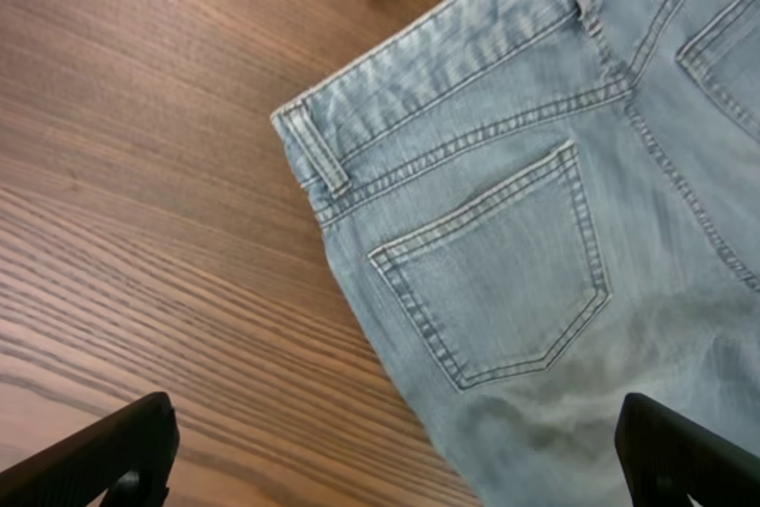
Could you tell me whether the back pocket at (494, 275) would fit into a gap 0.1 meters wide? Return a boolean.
False
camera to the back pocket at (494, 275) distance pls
About 28.4 centimeters.
